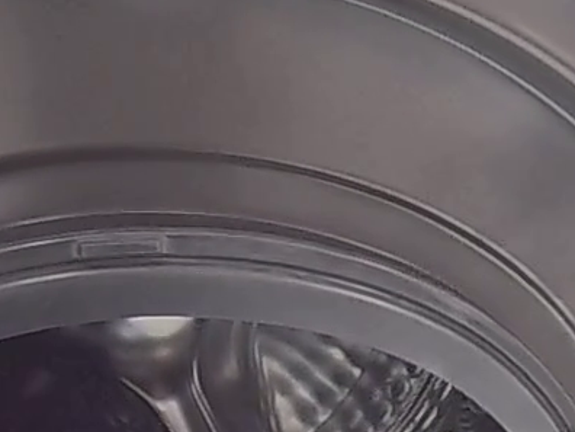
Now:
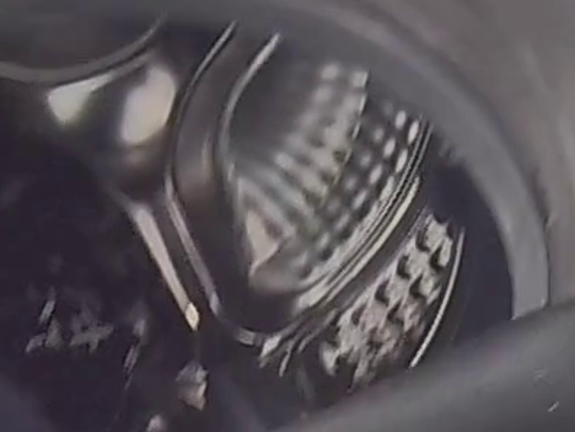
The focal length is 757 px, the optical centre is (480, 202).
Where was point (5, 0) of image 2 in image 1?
[17, 303]
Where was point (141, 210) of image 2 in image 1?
[168, 402]
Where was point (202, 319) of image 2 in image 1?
out of view
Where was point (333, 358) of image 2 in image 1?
out of view
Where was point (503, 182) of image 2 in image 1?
out of view
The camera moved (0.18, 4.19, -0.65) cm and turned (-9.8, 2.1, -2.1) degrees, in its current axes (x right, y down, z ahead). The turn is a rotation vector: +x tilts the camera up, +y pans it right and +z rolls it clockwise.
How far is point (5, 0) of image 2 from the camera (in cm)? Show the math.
Match in image 1: (17, 303)
Lens distortion: too large to triangulate
Depth: about 16.4 cm
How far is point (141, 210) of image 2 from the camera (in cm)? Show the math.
Match in image 1: (168, 402)
Lens distortion: too large to triangulate
Depth: about 50.8 cm
